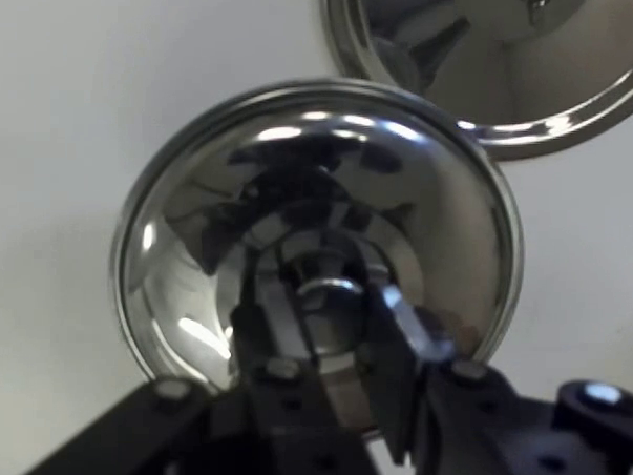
Quick one: the surface at (585, 247) nearer the lens than the silver lid seen at (185, 219)? Yes or no?
Answer: No
How far does the camera sit from the surface at (72, 410)?
Answer: The surface at (72, 410) has a depth from the camera of 24.1 centimeters.
Tell me the distance from the viewpoint to the surface at (520, 14).
Answer: Relative to the camera, the surface at (520, 14) sits at a depth of 21.4 centimeters.
i need the depth for the surface at (345, 465)
Answer: Measured from the camera, the surface at (345, 465) is 9.9 centimeters away.
What depth would a depth sensor at the camera report for the surface at (509, 166)?
Answer: The scene depth at the surface at (509, 166) is 23.0 centimeters.
